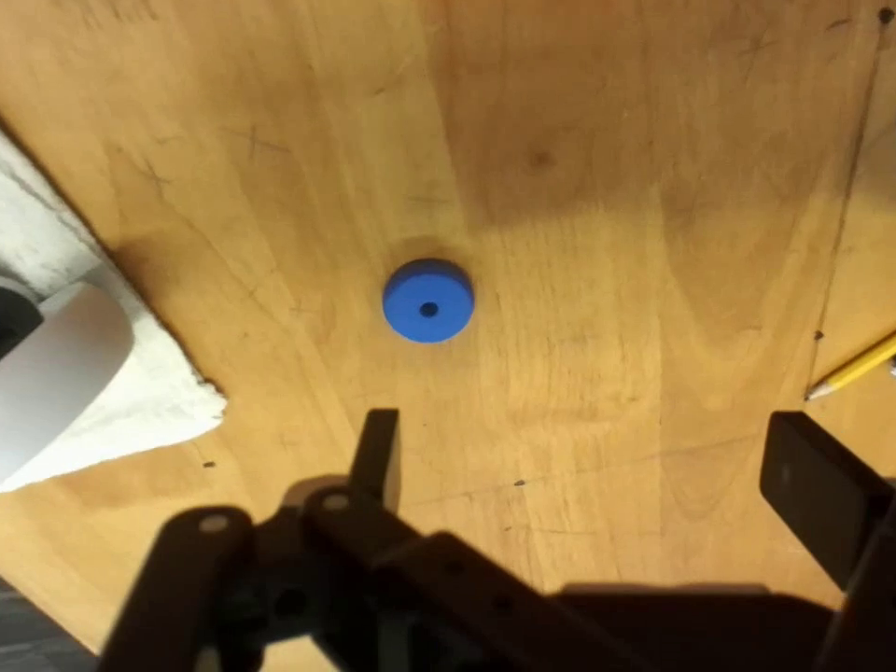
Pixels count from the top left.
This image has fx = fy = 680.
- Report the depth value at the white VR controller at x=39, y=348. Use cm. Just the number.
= 20.2
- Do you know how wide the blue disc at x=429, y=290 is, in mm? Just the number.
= 36
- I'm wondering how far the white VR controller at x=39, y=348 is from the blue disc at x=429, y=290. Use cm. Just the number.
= 13.4
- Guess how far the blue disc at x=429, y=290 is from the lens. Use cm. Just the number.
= 27.2
